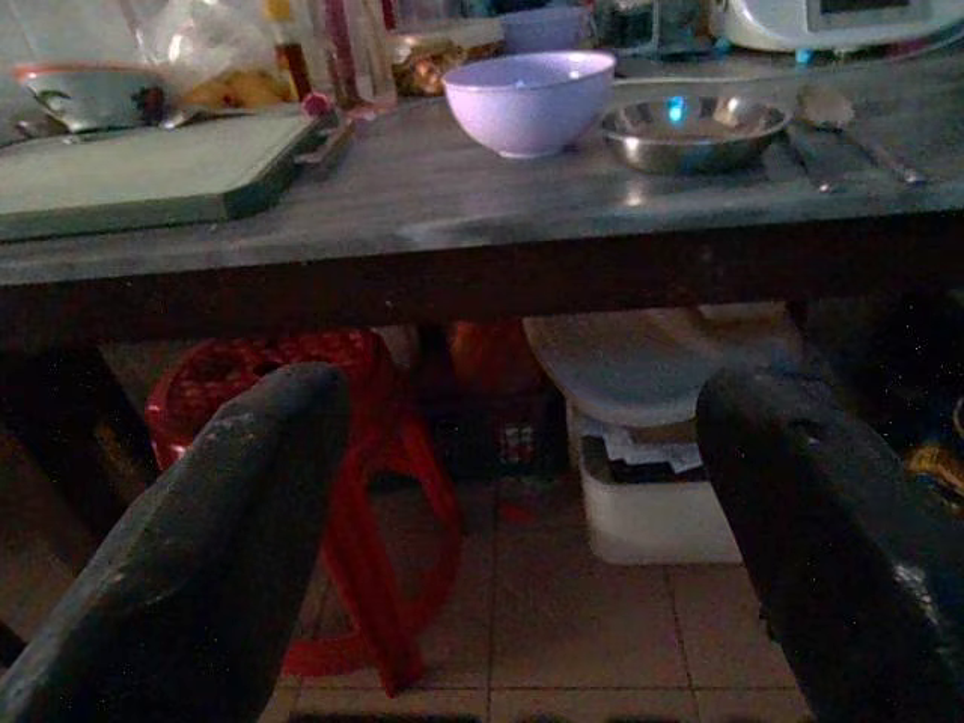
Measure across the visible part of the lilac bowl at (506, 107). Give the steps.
True span: about 12.4 cm
Edge pixels: (450, 112), (609, 98)
Apparent span = sqrt((609 - 450)^2 + (112 - 98)^2) = 160 px
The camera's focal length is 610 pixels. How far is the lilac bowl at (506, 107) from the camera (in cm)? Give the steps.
Depth = focal length * true span / apparent span = 610 * 12.4 / 160 = 47.3 cm
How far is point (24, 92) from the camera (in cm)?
67.4
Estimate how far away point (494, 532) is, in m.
1.07
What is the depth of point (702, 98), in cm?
49.4
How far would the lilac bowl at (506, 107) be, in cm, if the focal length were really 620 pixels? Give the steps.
Depth = focal length * true span / apparent span = 620 * 12.4 / 160 = 48.0 cm
